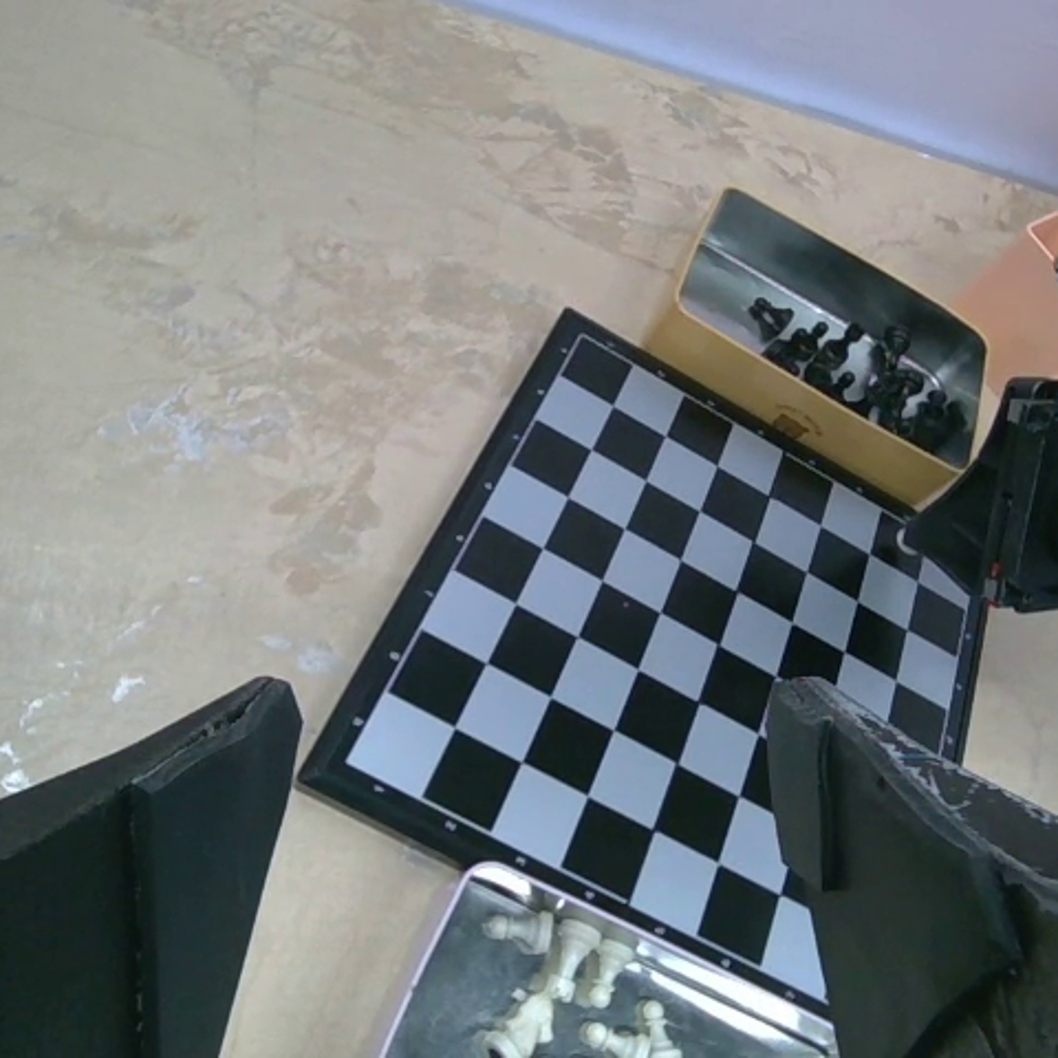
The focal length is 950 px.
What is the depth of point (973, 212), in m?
0.71
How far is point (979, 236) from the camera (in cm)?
70.0
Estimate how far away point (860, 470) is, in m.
0.53
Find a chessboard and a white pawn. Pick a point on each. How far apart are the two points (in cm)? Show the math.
Chessboard: pixel (666, 567), depth ≈ 45.9 cm
White pawn: pixel (616, 953), depth ≈ 37.6 cm
Offset across the image ≈ 15.3 cm
Depth offset = 45.9 - 37.6 = 8.3 cm
Straight-line distance = sqrt(offset across the image^2 + depth offset^2) = sqrt(15.3^2 + 8.3^2) = 17.4 cm
